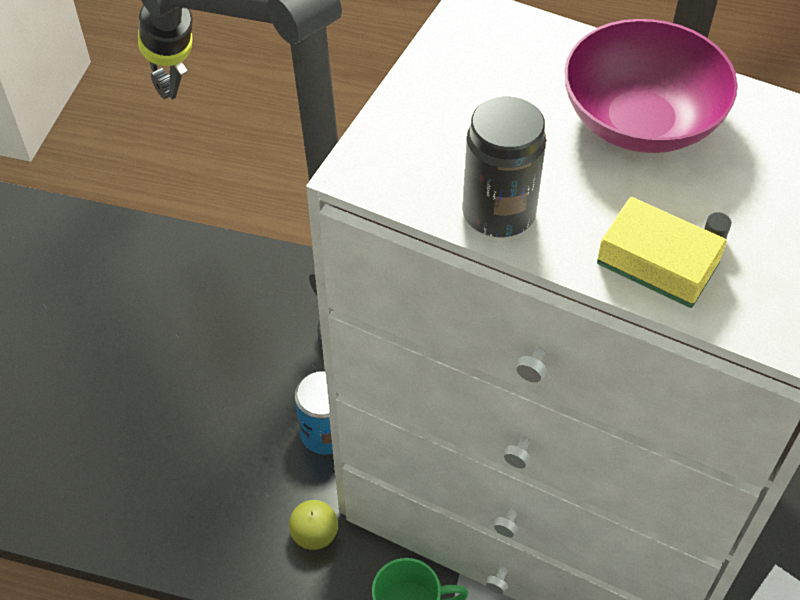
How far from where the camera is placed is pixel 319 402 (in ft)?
5.250

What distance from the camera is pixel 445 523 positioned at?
4.801 ft

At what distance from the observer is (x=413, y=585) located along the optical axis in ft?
5.119

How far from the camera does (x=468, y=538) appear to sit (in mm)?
1465

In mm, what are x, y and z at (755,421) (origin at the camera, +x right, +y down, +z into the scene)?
(302, 103, 1014)

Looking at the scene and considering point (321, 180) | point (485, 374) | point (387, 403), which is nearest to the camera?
point (321, 180)

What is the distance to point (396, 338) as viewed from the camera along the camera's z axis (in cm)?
120.2

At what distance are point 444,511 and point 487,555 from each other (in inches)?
3.33

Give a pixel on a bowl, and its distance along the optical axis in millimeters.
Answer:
[649, 84], 1152 millimeters

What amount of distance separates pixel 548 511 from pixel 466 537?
0.599 ft

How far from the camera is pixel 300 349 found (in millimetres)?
1782

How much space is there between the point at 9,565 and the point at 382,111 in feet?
5.236

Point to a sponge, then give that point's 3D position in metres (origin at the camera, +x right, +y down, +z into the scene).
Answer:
(661, 252), at (0.218, -0.040, 0.996)

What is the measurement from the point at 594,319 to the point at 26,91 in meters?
2.216

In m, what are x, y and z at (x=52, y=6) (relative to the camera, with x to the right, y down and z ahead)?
(-0.851, -0.718, 2.923)

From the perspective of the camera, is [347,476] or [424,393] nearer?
[424,393]

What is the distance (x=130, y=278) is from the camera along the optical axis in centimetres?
186.1

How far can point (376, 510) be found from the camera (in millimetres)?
1532

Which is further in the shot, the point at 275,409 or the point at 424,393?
the point at 275,409
